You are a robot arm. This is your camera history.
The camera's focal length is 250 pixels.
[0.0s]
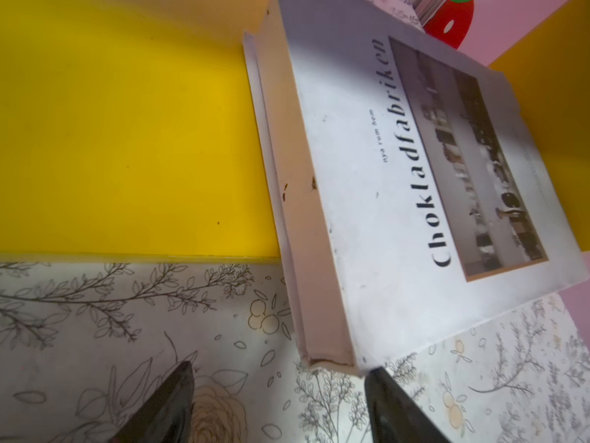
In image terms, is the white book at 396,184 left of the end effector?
No.
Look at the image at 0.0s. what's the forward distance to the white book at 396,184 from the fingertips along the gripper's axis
About 5.0 centimeters.
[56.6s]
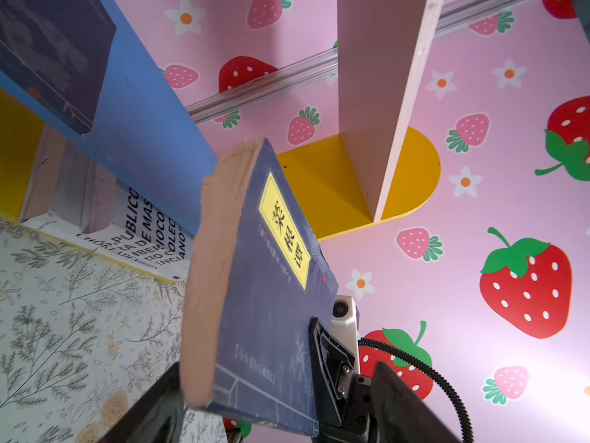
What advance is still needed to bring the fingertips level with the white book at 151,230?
About 22.9 centimeters.
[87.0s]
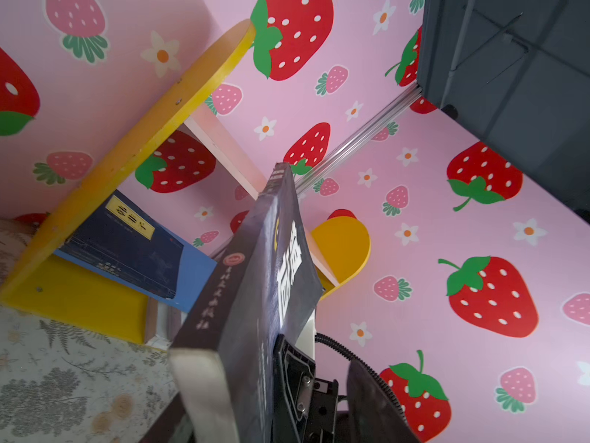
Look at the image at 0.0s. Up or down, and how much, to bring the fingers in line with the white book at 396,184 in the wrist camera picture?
Up 5.5 centimeters.
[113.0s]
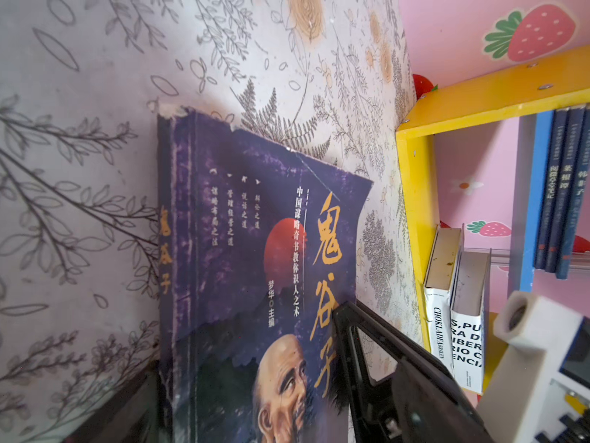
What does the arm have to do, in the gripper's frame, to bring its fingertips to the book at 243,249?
Left 1.5 centimeters, up 3.3 centimeters, forward 3.2 centimeters.
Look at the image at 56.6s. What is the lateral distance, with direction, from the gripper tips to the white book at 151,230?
Left 16.4 centimeters.
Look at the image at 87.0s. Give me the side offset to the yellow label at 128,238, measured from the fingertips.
Left 26.5 centimeters.
